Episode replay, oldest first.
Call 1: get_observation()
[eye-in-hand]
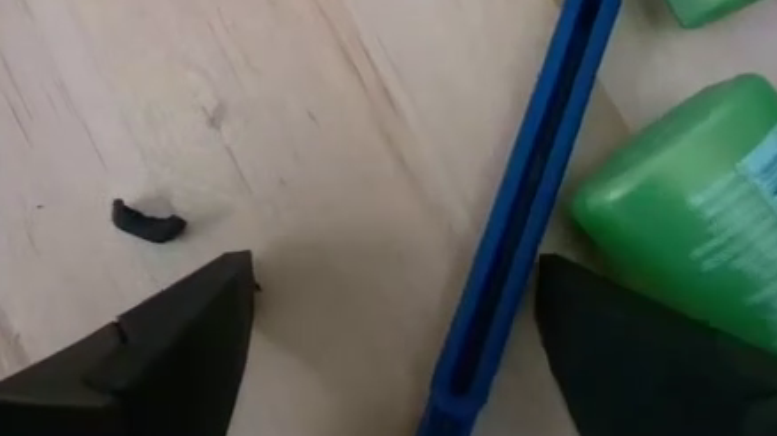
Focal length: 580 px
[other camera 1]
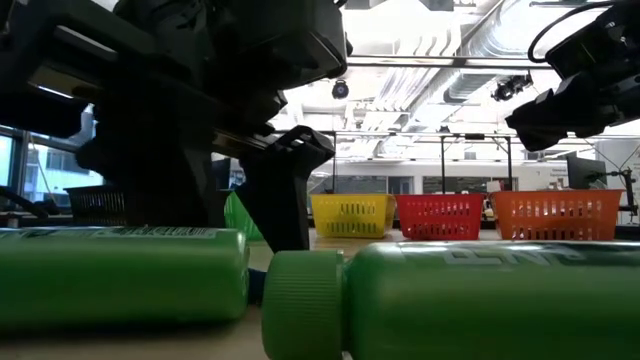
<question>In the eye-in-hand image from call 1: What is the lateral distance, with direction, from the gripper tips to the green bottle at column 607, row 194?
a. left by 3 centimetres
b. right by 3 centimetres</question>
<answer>b</answer>
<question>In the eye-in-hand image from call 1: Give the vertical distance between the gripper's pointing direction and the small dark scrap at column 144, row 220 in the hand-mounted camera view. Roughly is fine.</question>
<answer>Up by 2 centimetres.</answer>
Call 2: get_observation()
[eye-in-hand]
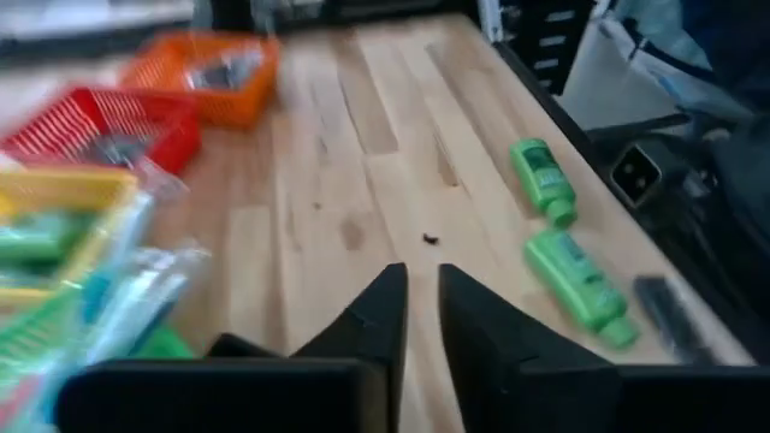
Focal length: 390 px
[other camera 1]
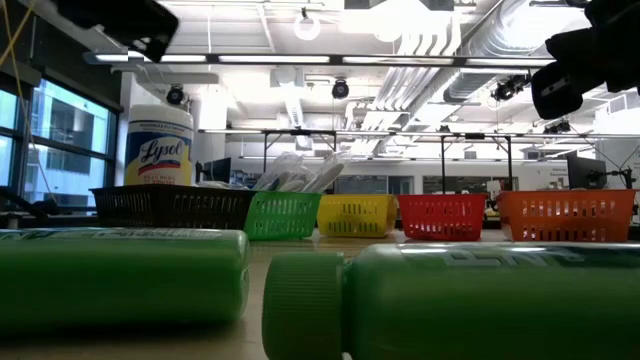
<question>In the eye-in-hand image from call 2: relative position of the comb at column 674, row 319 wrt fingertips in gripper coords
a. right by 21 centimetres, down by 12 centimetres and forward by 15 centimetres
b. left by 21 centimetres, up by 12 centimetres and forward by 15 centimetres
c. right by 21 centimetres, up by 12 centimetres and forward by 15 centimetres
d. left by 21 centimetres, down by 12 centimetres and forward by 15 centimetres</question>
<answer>a</answer>
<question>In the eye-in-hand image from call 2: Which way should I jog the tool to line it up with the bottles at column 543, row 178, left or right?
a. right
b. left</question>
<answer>a</answer>
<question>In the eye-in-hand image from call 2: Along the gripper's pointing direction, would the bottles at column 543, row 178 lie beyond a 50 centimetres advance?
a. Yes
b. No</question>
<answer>b</answer>
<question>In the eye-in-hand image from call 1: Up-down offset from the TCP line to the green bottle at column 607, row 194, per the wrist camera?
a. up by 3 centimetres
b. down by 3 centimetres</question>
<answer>a</answer>
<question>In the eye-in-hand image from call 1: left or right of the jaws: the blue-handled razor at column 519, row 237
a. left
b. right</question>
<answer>b</answer>
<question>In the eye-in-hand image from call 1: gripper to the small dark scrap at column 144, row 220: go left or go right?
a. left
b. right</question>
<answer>a</answer>
